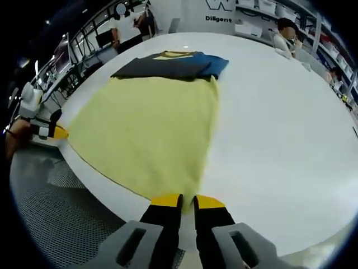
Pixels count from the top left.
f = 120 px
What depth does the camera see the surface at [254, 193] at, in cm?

11.2 centimetres

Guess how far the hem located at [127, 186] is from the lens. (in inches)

5.1 inches

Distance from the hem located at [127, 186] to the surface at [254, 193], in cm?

15.5 centimetres

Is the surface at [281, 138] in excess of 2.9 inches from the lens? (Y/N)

Y

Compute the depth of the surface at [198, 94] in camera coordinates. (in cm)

20.2 centimetres

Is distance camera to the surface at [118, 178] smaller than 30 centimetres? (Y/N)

Y

